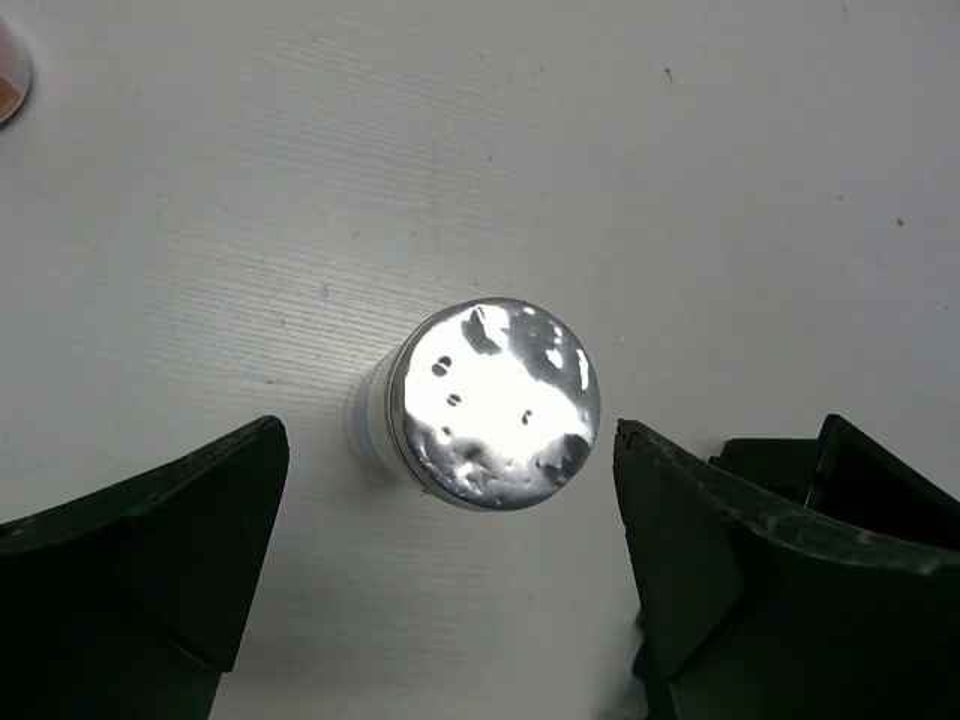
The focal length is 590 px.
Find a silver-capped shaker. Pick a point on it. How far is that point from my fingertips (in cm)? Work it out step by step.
Where the fingertips would meet: at (447, 432), depth ≈ 14.9 cm
Silver-capped shaker: at (495, 405), depth ≈ 15.2 cm
Forward = object depth - fingertip depth = 15.2 - 14.9 = 0.3 cm
Right of the fingertips ≈ 1.2 cm
Down from the fingertips ≈ -0.6 cm
Distance = sqrt(forward^2 + right^2 + down^2) = sqrt(0.3^2 + 1.2^2 + (-0.6)^2) = 1.4 cm
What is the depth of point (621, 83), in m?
0.357
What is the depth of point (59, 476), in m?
0.249
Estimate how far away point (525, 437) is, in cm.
15.4
